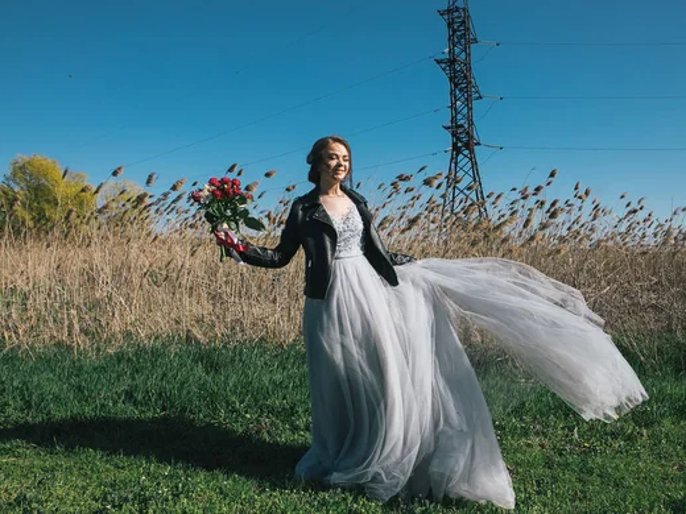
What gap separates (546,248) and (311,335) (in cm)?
597

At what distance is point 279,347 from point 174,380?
5.28 feet

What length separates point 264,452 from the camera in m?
4.68

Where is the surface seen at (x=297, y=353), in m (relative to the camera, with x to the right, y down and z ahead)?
(-0.48, 1.02, 6.92)

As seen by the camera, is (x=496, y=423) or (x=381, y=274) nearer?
(x=381, y=274)

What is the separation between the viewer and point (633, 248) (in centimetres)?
918

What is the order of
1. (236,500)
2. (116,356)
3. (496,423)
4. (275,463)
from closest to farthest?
(236,500), (275,463), (496,423), (116,356)

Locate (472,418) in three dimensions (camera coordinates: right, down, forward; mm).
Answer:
(737, 916, 3712)

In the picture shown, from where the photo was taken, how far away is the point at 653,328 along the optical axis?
7.66 m

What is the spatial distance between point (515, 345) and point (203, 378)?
3.00 m

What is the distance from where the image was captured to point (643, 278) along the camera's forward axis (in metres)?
8.64

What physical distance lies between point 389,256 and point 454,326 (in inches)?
23.3

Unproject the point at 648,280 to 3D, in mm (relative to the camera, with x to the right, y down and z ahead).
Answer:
(4054, 307, 8647)

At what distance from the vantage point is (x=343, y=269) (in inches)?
151

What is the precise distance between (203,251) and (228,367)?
265cm

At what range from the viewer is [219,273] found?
8146 millimetres

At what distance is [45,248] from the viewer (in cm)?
887

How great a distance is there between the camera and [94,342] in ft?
23.4

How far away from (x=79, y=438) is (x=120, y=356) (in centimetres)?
176

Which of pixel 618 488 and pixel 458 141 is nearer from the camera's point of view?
pixel 618 488

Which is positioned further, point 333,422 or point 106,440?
point 106,440

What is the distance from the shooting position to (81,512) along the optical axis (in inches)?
138

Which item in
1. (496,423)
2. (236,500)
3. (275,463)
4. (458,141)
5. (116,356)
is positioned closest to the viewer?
(236,500)
